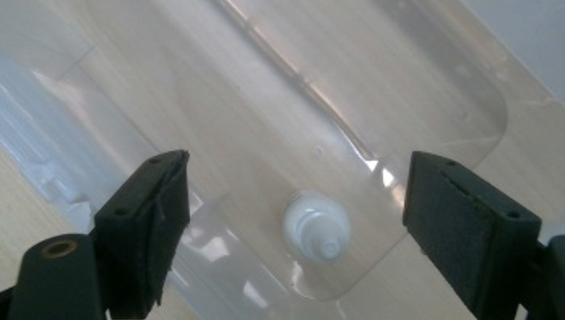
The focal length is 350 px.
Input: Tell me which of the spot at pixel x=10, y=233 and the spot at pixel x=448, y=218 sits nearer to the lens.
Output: The spot at pixel x=448, y=218.
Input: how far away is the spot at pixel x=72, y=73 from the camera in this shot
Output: 20.8 centimeters.
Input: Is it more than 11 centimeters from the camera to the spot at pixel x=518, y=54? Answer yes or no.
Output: Yes.
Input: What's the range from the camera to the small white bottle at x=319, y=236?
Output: 21.5 centimeters.
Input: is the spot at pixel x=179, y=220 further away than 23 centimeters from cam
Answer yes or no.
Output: No.
